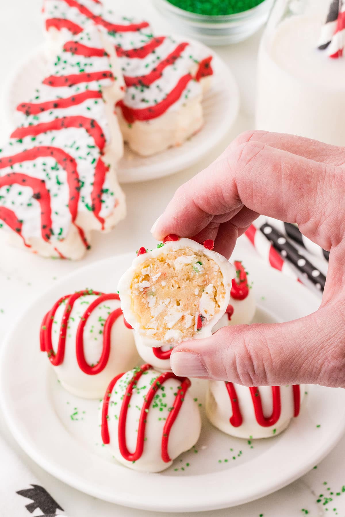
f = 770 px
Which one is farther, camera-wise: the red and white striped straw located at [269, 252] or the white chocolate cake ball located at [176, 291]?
I'd go with the red and white striped straw.
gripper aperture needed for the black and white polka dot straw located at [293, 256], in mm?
Around 6 millimetres across.
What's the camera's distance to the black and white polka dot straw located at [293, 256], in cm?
34.0 centimetres from the camera.
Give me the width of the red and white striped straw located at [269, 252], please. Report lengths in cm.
Best guess: 0.7 centimetres.
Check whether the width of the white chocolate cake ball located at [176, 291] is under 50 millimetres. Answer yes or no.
Yes
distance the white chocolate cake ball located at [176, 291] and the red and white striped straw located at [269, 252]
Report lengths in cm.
10.4 centimetres or so.
